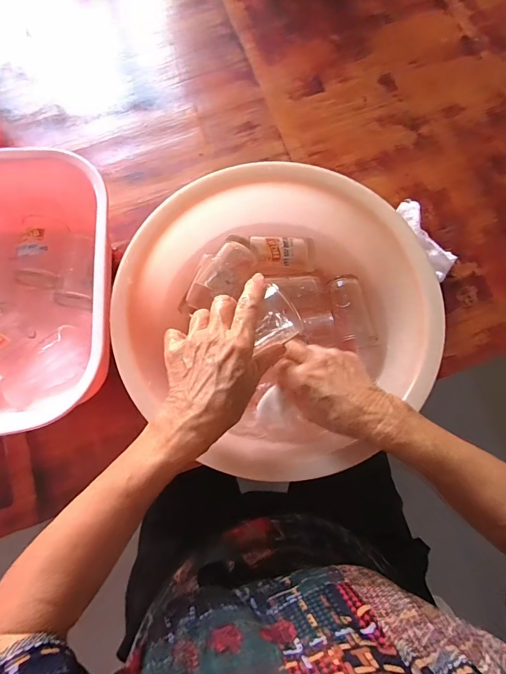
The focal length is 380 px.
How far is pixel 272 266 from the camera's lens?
45.8 centimetres

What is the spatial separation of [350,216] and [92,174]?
28.7cm

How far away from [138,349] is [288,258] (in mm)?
204

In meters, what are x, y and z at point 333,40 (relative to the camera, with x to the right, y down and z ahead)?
(0.129, -0.474, 0.608)

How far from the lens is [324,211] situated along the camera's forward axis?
17.49 inches

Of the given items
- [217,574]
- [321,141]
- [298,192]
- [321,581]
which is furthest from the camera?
[321,141]

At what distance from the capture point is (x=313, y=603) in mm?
289

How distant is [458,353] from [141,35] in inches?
26.52

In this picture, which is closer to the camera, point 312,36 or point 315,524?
point 315,524

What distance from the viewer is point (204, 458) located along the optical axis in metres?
0.35

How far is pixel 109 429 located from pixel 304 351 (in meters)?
0.26

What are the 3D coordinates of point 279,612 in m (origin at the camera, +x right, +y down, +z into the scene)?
(0.020, 0.214, 0.296)

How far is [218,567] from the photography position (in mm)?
362

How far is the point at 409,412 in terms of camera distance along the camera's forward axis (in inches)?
12.82

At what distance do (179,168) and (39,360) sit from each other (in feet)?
1.06

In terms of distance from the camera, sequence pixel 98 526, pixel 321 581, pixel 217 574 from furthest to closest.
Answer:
pixel 217 574 > pixel 321 581 > pixel 98 526

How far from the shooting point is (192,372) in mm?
301

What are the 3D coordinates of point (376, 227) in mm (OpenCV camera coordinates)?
(136, -120, 417)

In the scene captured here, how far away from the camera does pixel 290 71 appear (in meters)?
0.59

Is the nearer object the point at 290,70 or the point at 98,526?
the point at 98,526

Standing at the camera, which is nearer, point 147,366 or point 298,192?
point 147,366

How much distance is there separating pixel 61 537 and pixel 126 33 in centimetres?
71.5

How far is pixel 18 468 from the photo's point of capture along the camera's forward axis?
1.448 ft
